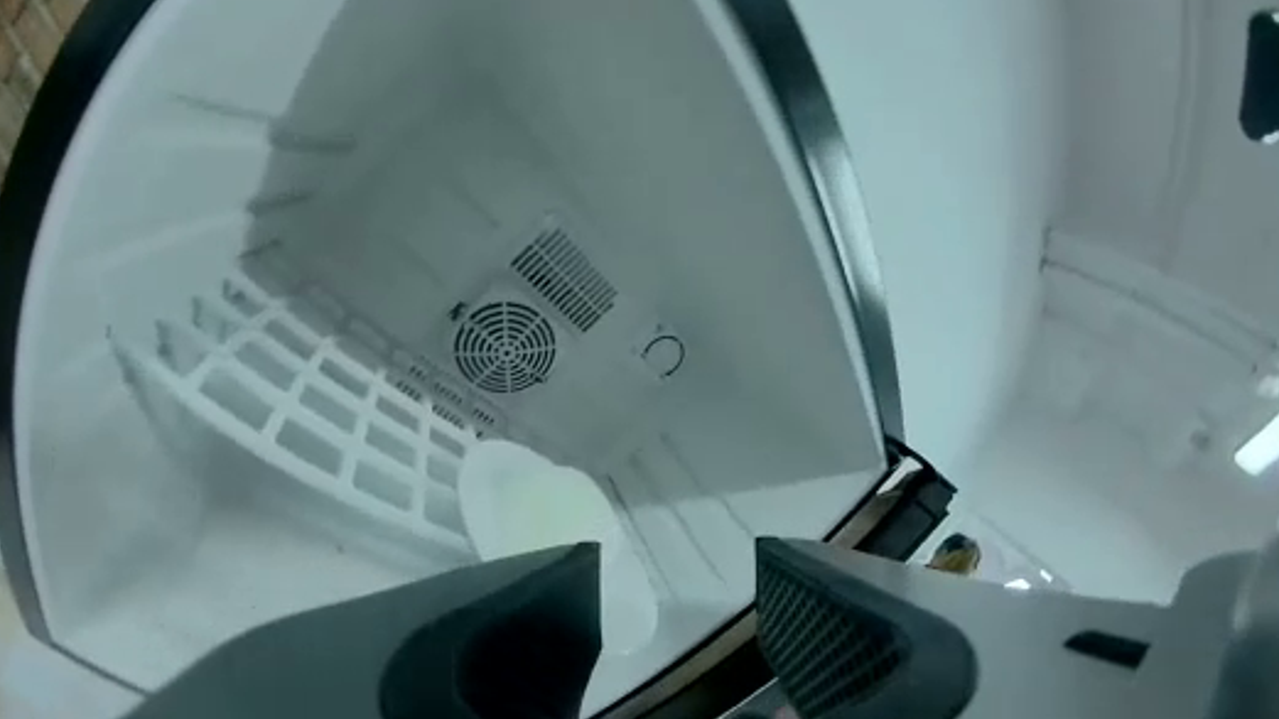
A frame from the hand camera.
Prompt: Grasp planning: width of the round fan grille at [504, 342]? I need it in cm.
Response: 8 cm

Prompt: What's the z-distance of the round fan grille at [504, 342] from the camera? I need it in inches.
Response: 11 in

